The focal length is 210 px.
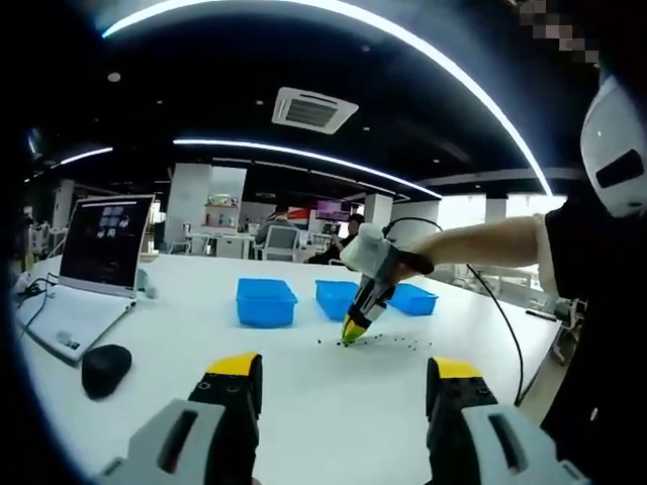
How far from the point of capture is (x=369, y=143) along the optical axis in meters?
3.106

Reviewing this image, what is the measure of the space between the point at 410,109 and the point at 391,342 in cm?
264.3

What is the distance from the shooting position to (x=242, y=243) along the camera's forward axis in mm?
3034

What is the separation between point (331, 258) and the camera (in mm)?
2705

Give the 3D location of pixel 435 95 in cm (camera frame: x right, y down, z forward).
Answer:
(102.6, -177.0, 159.0)

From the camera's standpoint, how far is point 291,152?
352.1 cm

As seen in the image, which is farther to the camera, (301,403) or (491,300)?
(491,300)

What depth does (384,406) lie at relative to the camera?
0.204 m

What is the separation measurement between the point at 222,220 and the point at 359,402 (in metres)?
4.103

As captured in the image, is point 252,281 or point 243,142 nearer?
point 252,281

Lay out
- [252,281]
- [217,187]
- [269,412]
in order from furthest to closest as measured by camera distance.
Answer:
[217,187] > [252,281] > [269,412]

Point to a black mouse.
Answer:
(106,369)

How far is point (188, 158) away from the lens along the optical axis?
357.7cm

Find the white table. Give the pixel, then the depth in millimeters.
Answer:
[303,404], 196 millimeters

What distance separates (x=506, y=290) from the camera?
170.8cm

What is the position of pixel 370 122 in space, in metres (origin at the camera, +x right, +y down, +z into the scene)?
(0.427, -1.886, 2.446)

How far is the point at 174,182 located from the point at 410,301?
5497 millimetres

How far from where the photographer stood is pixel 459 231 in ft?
0.970

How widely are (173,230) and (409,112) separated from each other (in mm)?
4166

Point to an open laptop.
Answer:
[101, 253]
